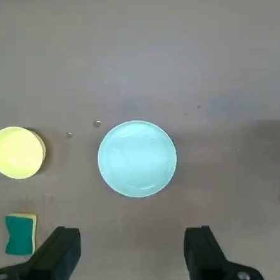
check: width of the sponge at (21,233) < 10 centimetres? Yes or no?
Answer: Yes
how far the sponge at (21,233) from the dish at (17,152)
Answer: About 20.8 centimetres
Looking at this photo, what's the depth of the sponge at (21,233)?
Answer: About 61.6 centimetres
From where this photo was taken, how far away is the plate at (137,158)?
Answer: About 59.1 centimetres
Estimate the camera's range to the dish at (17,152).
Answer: About 58.3 centimetres
